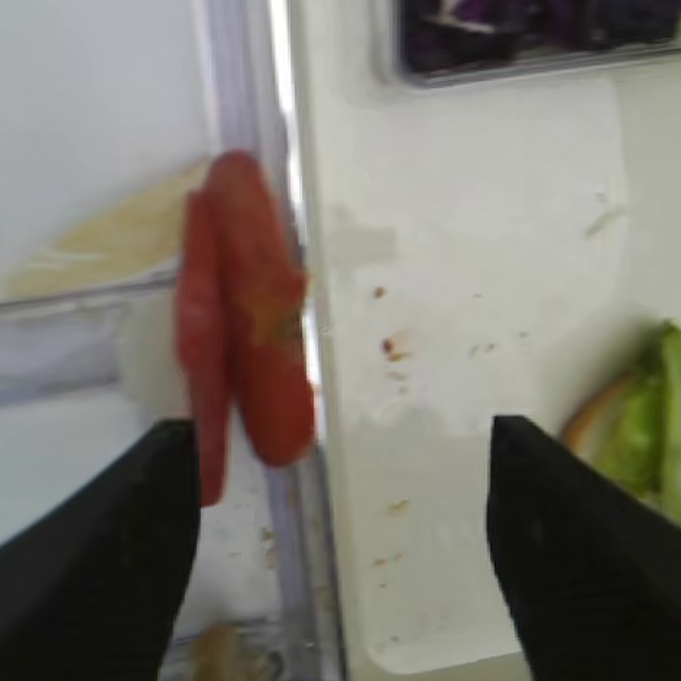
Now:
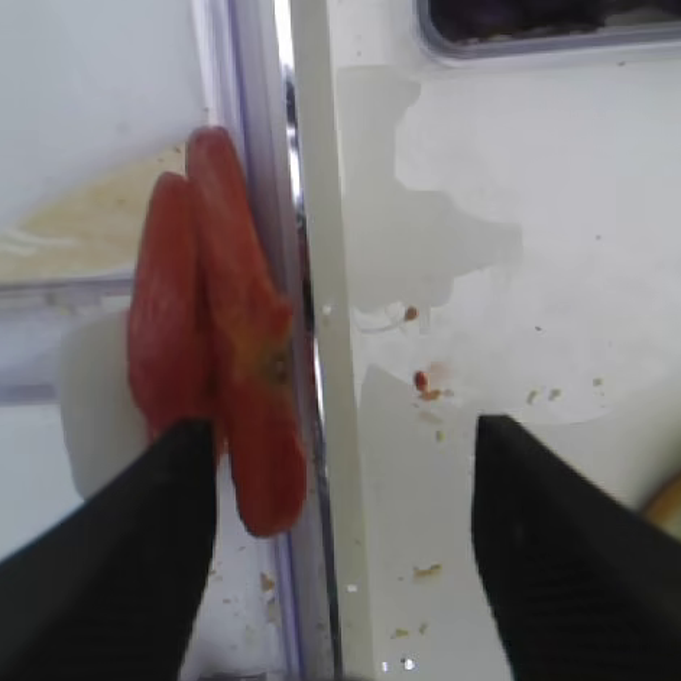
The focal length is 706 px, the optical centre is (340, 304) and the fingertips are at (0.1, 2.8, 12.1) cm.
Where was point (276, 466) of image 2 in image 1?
[295, 402]
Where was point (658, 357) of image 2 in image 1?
[567, 311]
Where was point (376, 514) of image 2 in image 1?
[356, 461]
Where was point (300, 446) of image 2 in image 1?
[310, 388]
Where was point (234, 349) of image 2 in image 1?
[254, 320]
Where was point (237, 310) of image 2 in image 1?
[262, 286]
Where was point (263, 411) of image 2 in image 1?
[283, 361]
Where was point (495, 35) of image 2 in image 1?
[438, 70]
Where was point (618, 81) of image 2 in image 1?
[529, 99]
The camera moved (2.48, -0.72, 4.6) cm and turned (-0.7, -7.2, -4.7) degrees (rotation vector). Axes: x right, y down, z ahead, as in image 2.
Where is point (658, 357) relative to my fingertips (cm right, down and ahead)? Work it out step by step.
Match in image 1: (567, 311)
Lens distortion: small
Corrected for the turn = (567, 311) rotated by (0.7, 7.2, 4.7) degrees = (668, 326)
Shift in y = 326 - 357 = -31 px
Pixels from centre = 326 - 304 = 22 px
Depth = (focal length · move down - pixels from centre · move ahead) / shift = (706 · (-0.72) - 22 · 4.6) / (-31) = (-508.32 - 101.2) / (-31) = -609.52 / (-31) = 19.7 cm
Right of the camera = (x - centre x) · depth / focal length = (658 - 340) · 19.7 / 706 = 8.9 cm
Down from the camera = (y - centre y) · depth / focal length = (357 - 304) · 19.7 / 706 = 1.5 cm
From the fingertips = (right, down, depth) - fingertips = (8.9, 1.5, 19.7) - (0.1, 2.8, 12.1) = (8.8, -1.3, 7.6) cm
If I closed now, would that point be between the fingertips? no
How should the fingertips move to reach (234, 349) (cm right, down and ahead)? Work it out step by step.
Match in image 1: (254, 320)
Lens distortion: small
Corrected for the turn = (254, 320) rotated by (0.7, 7.2, 4.7) degrees = (342, 308)
Shift in x = 342 - 234 = 108 px
Pixels from centre = 342 - 340 = 2 px
Depth = (focal length · move right - pixels from centre · move ahead) / shift = (706 · 2.48 - 2 · 4.6) / 108 = (1750.88 - 9.2) / 108 = 1741.68 / 108 = 16.1 cm
Right of the camera = (x - centre x) · depth / focal length = (234 - 340) · 16.1 / 706 = -2.4 cm
Down from the camera = (y - centre y) · depth / focal length = (349 - 304) · 16.1 / 706 = 1.0 cm
From the fingertips = (right, down, depth) - fingertips = (-2.4, 1.0, 16.1) - (0.1, 2.8, 12.1) = (-2.5, -1.8, 4.0) cm
If I closed now, would that point be between the fingertips? no
